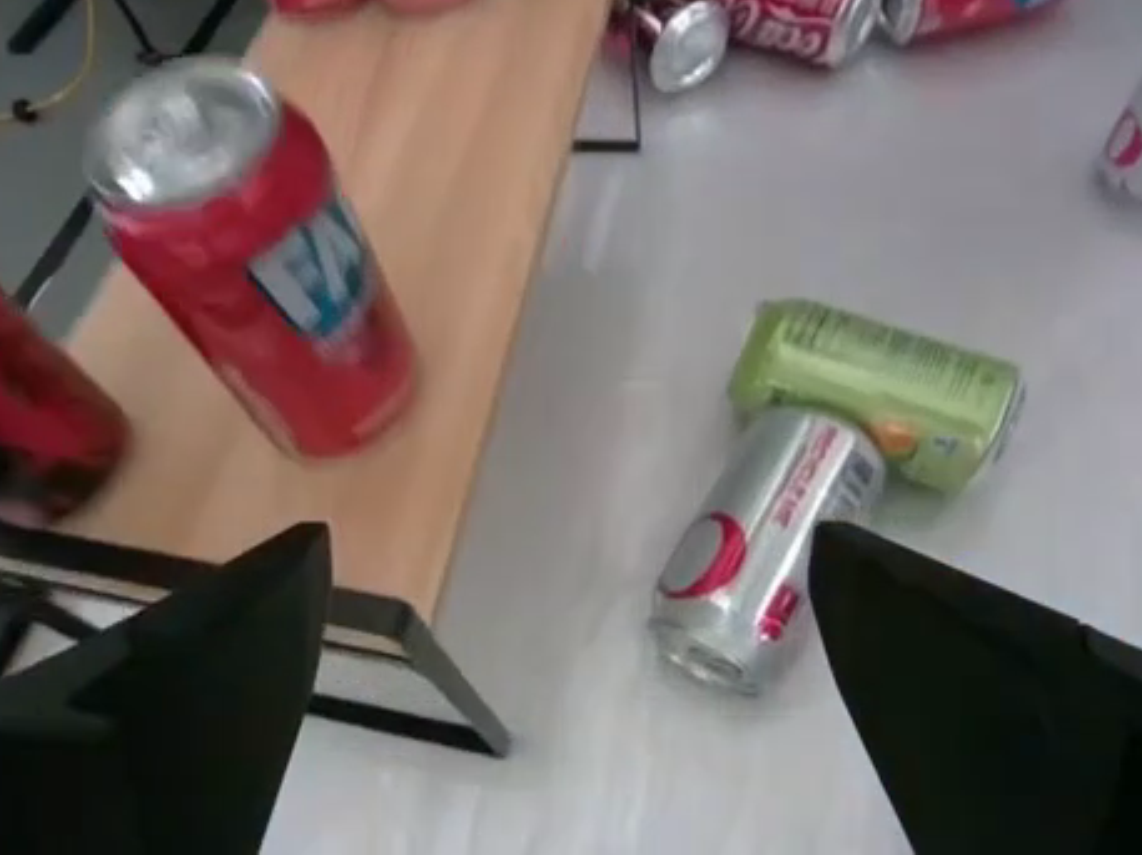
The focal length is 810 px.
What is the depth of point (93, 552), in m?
0.250
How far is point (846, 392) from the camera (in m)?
0.369
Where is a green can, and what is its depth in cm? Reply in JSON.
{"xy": [933, 395], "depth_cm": 35.5}
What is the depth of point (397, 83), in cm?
40.5
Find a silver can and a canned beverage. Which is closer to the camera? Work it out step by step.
Silver can: at (806, 472), depth ≈ 34.4 cm
Canned beverage: at (235, 233), depth ≈ 19.9 cm
Compare the depths: 19.9 < 34.4
Closer: canned beverage
